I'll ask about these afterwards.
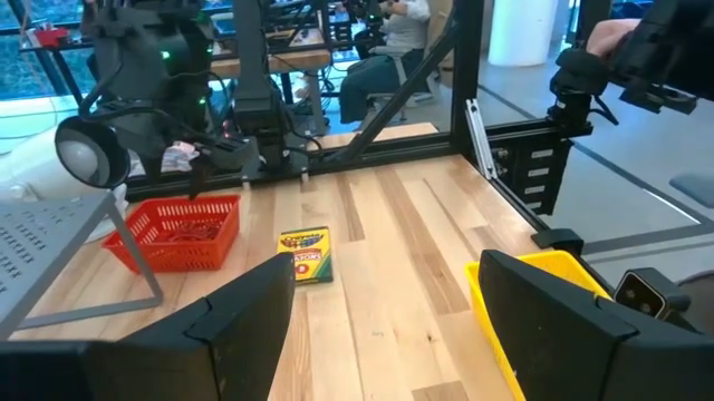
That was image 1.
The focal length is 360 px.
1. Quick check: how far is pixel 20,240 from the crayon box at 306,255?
~28.1 centimeters
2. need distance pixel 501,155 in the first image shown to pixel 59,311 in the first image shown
~75.3 centimeters
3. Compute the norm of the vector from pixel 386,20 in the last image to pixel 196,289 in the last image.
~211.3 centimeters
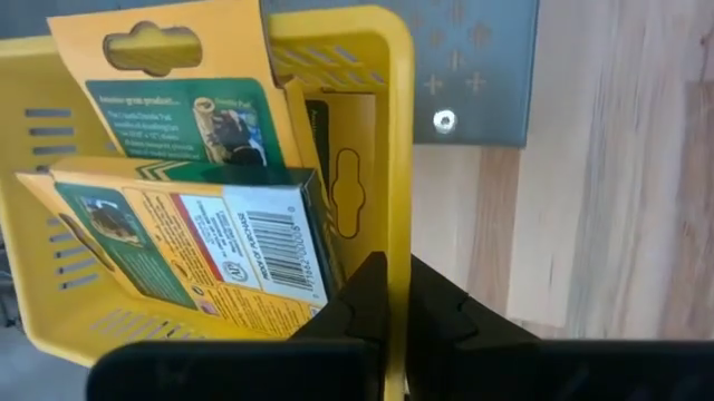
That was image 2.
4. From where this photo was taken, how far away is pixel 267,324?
~13.3 centimeters
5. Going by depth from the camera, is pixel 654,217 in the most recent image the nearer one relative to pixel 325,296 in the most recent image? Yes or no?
no
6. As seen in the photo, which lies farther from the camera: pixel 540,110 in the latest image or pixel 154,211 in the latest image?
pixel 540,110 in the latest image
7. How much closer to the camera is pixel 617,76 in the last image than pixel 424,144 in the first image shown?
49.3 centimeters
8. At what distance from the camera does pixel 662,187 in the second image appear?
~23.9 centimeters
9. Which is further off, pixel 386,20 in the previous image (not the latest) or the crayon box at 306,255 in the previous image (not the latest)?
pixel 386,20 in the previous image (not the latest)
